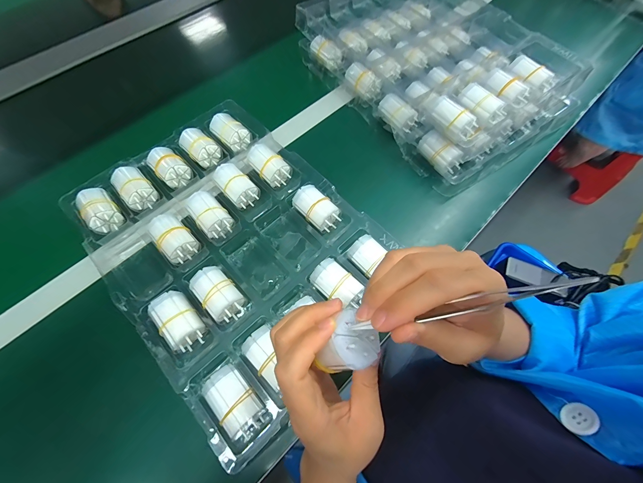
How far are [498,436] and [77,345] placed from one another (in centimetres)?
49.8

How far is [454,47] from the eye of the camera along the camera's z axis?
0.460 metres

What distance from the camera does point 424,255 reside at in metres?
0.168

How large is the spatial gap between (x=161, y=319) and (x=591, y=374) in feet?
1.214

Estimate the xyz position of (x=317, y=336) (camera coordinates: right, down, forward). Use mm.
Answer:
(-2, 58, 170)

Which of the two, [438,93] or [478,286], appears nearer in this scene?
[478,286]

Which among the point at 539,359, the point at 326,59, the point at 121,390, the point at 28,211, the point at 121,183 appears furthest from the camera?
the point at 28,211

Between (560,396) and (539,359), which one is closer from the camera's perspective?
(560,396)

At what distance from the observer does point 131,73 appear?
122.8cm

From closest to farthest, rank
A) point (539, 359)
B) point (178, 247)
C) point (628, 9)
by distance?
point (539, 359)
point (178, 247)
point (628, 9)

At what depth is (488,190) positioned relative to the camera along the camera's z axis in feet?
1.296

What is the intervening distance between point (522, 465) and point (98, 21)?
1.739 meters

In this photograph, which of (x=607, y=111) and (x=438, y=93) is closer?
(x=438, y=93)

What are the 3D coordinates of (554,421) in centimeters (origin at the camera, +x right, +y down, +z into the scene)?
(15.6, 12.0, 18.5)

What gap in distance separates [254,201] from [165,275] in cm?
14.2

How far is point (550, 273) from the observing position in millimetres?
579

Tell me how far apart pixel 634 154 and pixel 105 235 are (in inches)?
61.24

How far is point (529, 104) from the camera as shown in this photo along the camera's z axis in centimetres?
40.7

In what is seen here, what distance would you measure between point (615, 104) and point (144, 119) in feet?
6.142

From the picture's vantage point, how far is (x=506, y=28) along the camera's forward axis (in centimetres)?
45.7

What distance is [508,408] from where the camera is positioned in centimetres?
20.6

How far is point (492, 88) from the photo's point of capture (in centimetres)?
39.1

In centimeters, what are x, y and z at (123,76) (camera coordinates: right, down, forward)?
(-87.3, -73.0, 121.8)
